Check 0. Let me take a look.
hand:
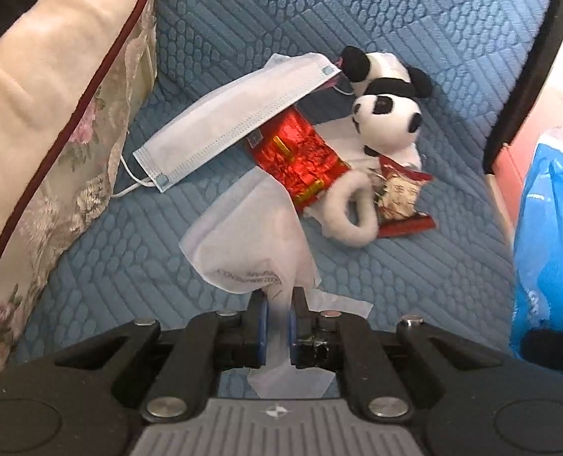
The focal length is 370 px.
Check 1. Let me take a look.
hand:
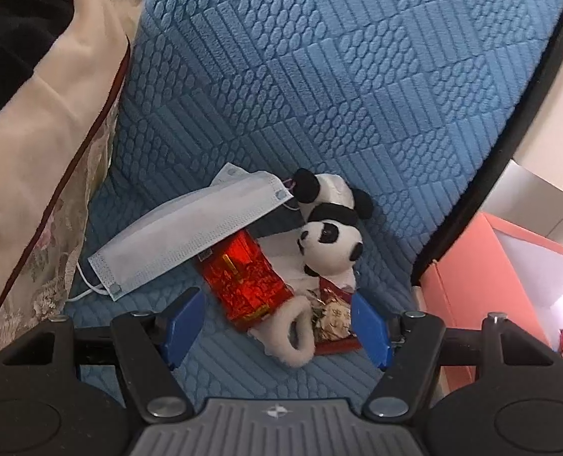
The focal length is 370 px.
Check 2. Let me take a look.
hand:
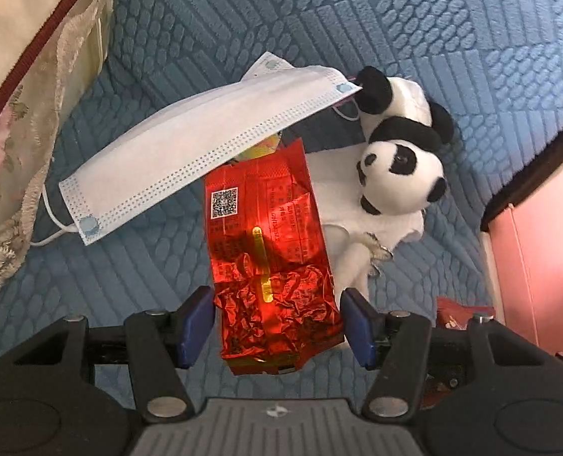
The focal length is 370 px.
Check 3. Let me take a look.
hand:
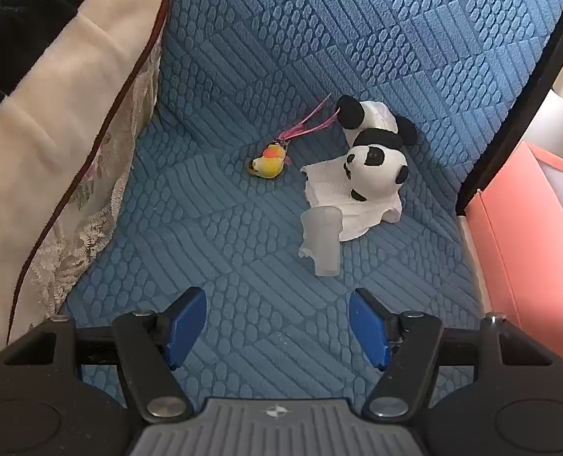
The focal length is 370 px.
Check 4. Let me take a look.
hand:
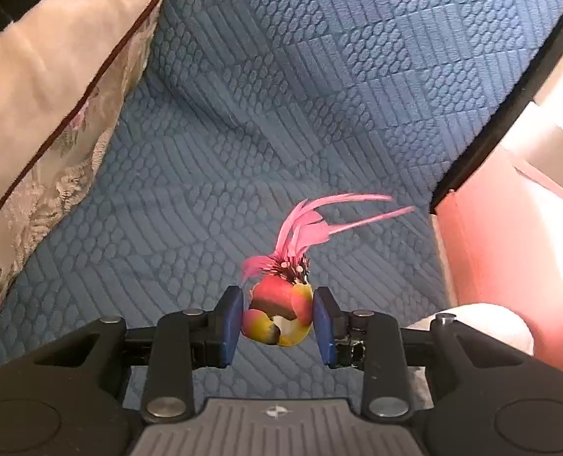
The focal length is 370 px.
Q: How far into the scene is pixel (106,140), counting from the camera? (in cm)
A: Roughly 25.7 centimeters.
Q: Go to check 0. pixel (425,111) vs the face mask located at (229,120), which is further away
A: Pixel (425,111).
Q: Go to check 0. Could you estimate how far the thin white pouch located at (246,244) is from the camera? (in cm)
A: Roughly 14.0 centimeters.
